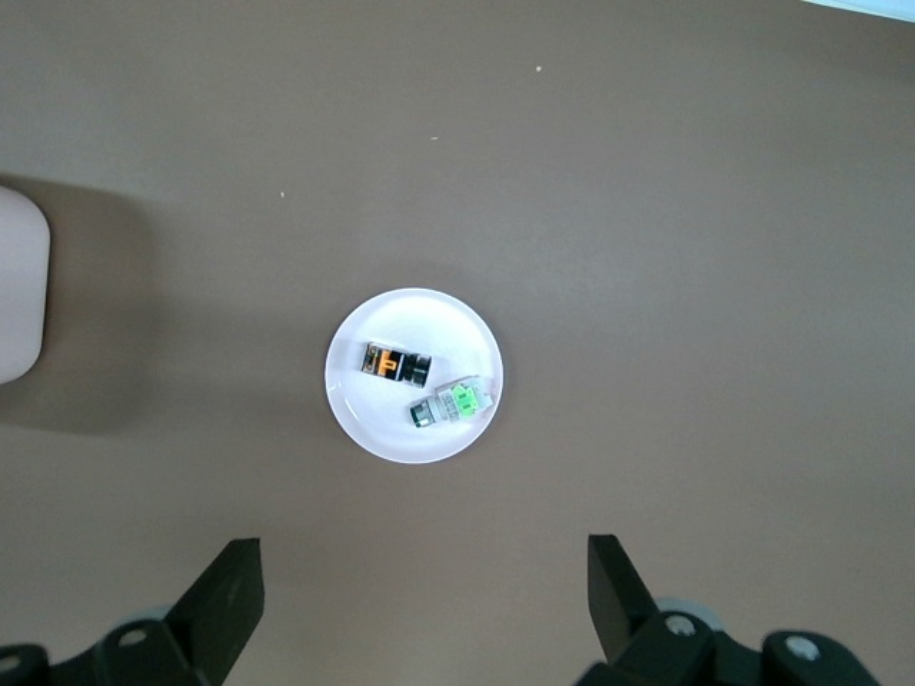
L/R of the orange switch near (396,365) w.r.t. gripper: left
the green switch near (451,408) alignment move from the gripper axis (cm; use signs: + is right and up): [0.4, -5.2]
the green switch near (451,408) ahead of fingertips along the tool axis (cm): 40.3
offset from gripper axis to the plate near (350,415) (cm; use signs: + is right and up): [-10.1, -6.2]
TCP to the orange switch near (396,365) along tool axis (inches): 16.0
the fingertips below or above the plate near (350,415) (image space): below
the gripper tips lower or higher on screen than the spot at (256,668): higher
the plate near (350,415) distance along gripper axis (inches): 16.3
